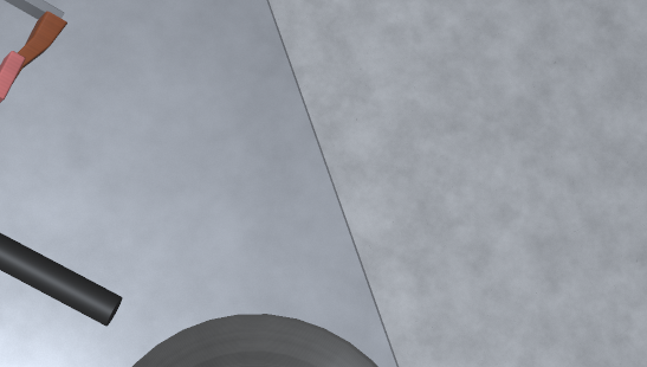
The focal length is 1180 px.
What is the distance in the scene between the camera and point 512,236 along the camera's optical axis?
1.878m

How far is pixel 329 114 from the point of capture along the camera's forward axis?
189.5 cm

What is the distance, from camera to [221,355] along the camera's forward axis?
2.859ft

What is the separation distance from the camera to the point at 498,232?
1877 mm

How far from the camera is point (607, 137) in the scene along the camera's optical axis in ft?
6.397

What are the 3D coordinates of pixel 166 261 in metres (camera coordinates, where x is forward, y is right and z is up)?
(0.900, -0.121, -0.060)

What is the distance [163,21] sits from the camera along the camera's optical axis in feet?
3.139

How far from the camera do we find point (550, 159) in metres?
1.925

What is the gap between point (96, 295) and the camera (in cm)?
85.9

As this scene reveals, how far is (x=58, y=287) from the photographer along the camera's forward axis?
0.858 meters
